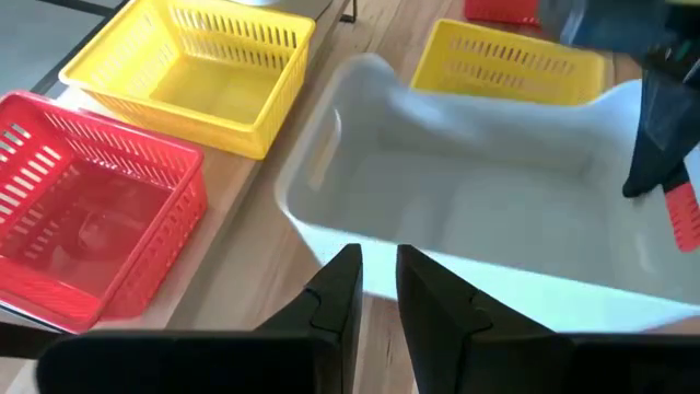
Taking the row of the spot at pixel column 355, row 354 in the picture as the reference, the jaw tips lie above it.
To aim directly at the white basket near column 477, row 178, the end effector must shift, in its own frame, down.
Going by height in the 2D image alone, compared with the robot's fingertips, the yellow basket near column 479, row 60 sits higher.
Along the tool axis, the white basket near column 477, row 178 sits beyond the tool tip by 0.212 metres.
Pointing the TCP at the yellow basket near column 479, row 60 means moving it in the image up.
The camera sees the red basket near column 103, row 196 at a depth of 0.300 metres.
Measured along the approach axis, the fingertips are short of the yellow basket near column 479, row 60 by 0.287 metres.
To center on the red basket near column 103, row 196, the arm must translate left.
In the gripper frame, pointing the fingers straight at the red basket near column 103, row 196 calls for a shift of 0.224 metres left and 0.044 metres down.
